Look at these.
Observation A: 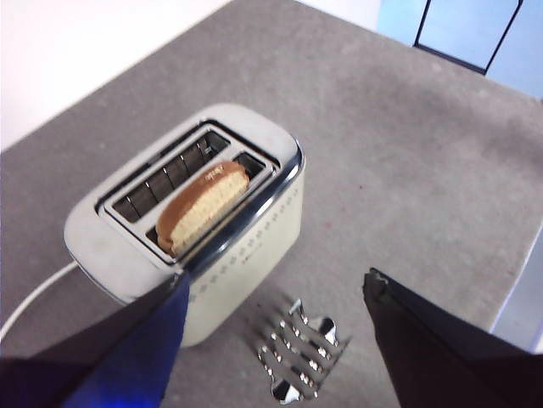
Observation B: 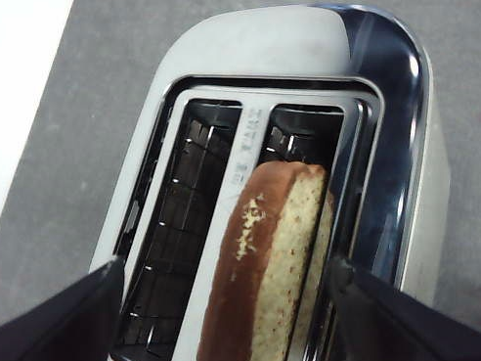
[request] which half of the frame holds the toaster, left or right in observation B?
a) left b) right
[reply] b
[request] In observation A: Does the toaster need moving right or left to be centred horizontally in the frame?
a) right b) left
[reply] a
